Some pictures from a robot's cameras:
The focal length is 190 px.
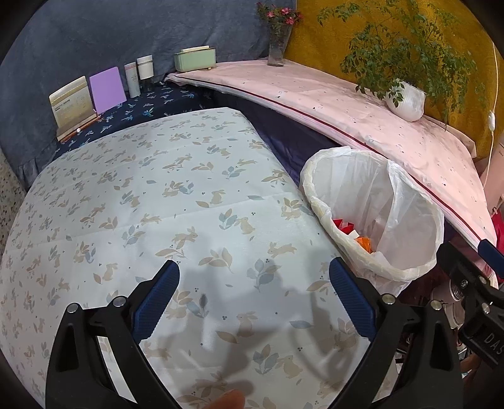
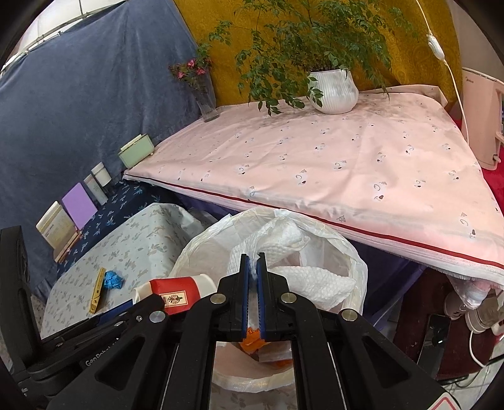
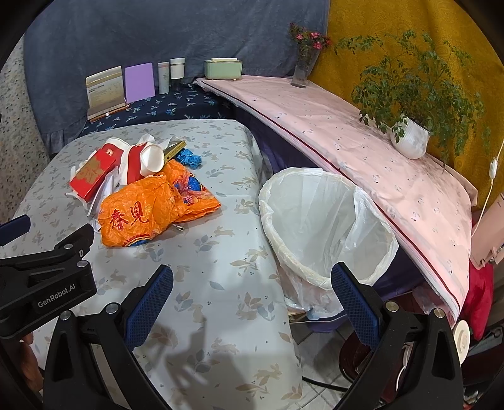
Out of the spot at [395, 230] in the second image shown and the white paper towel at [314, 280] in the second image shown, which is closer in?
The white paper towel at [314, 280] in the second image shown sits closer.
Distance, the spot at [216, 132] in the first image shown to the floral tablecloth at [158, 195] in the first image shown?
Best guess: 0.189 meters.
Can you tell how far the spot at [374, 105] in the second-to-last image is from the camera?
Estimated at 0.477 meters.
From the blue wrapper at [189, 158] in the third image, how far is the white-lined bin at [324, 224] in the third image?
That's roughly 0.343 meters.
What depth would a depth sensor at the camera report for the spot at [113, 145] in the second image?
Looks like 0.852 meters.
